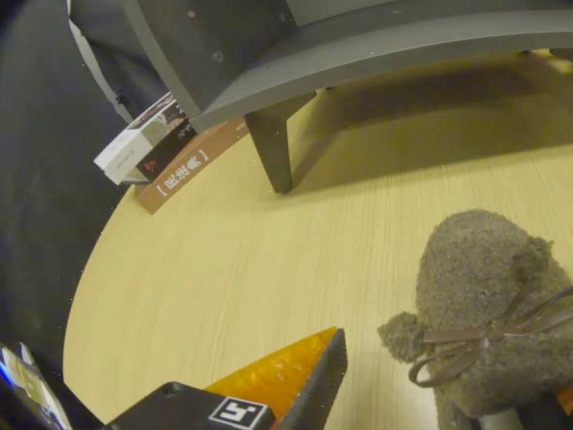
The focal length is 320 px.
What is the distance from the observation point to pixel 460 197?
23.3 cm

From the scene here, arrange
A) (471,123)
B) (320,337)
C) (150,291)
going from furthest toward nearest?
1. (150,291)
2. (471,123)
3. (320,337)

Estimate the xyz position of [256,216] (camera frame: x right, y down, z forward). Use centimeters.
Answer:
(-3.3, 0.2, 35.7)

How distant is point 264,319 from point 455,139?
0.267 m

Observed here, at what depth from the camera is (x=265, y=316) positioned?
250 mm

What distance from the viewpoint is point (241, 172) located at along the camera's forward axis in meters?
0.452

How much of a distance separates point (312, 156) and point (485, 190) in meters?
0.219

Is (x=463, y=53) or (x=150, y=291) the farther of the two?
(x=150, y=291)

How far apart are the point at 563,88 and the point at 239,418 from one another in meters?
0.468

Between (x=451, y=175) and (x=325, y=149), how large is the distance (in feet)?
0.561

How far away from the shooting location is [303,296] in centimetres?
24.4

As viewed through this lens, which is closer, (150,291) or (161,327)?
(161,327)

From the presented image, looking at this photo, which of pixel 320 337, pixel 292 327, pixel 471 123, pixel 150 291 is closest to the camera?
pixel 320 337

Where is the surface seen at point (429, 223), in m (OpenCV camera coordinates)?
(0.109, 0.008, 0.231)

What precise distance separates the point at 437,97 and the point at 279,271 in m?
0.315

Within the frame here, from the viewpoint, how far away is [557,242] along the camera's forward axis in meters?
0.157

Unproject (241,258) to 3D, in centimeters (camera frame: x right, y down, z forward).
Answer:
(-4.7, 4.8, 31.8)

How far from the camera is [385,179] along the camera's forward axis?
296 mm

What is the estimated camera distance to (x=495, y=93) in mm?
314

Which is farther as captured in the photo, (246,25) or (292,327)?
(246,25)

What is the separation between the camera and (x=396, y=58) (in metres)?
0.168

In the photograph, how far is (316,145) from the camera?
0.406 meters

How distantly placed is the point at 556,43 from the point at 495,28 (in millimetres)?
43
